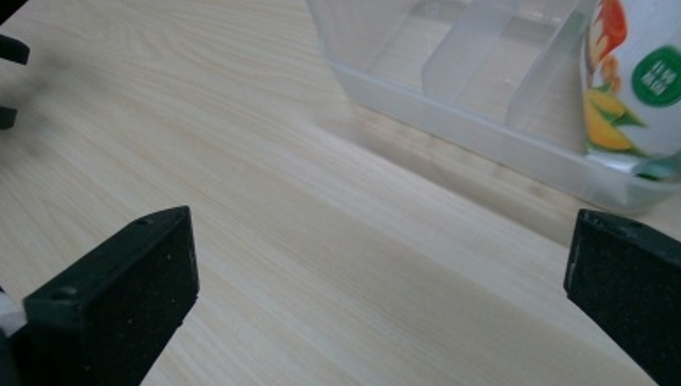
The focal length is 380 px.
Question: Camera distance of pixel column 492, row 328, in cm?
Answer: 20.6

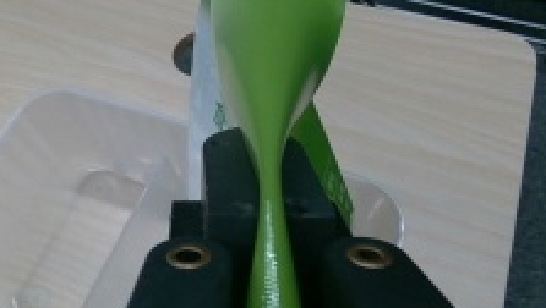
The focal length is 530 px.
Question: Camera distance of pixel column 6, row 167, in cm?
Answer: 31.2

